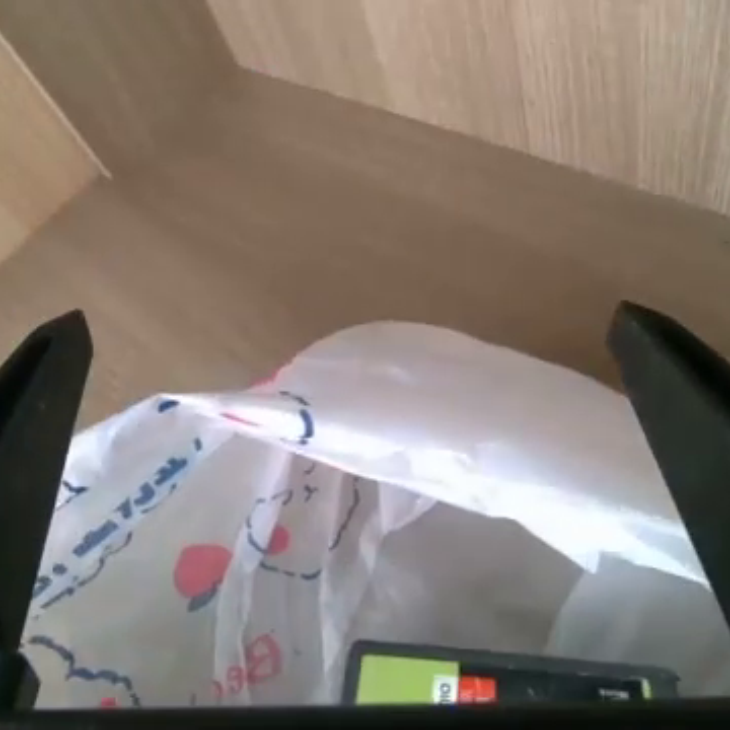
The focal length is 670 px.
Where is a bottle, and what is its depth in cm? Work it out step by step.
Position in the image: (509, 676)
Edge pixels: (345, 673), (672, 673)
Span in pixels = 672 - 345 = 327 px
Physical span ≈ 9.6 cm
Distance = focal length · physical span / span in pixels = 670 · 9.6 / 327 = 19.7 cm
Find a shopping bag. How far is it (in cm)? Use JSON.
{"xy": [254, 505], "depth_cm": 27.5}
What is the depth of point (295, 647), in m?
0.26
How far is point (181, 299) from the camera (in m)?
0.41
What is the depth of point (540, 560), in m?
0.24
